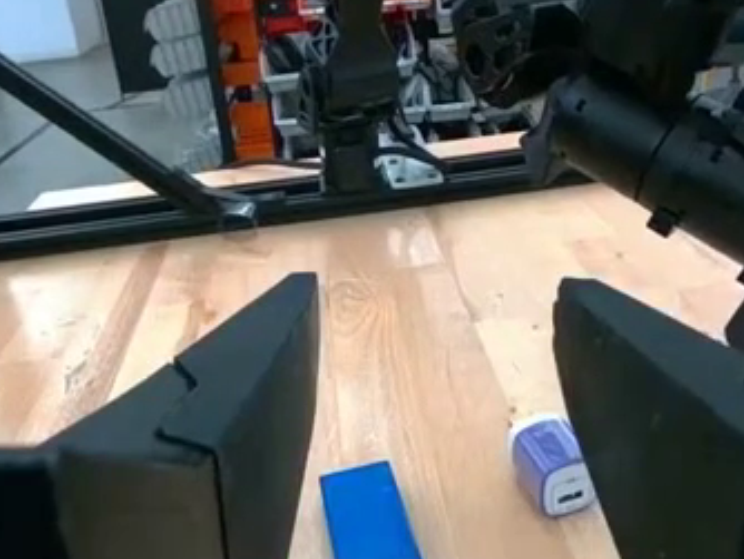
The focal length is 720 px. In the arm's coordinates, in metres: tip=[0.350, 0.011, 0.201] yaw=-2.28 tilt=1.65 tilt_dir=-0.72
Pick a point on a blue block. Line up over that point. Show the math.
Blue block: at (373, 540)
Spot straight below the gripper: below the image
Gap right in the image ≈ -0.031 m
Gap up in the image ≈ 0.148 m
Image right, in the arm's axes = (cos(yaw), sin(yaw)) = (cos(-2.28), sin(-2.28)) = (-0.651, -0.759)
Image up, in the arm's axes = (-sin(yaw), cos(yaw)) = (0.759, -0.651)
Move = gap right · image right + gap up · image up = -0.031 · (-0.651, -0.759) + 0.148 · (0.759, -0.651) = (0.133, -0.073) m
New position = tip + move = (0.350, 0.011) + (0.133, -0.073) = (0.483, -0.062) m
Length of the move = √(0.133² + (-0.073)²) = 0.152 m
Lined up to begin with (within 0.02 m)? 0.152 ≥ 0.02, so no
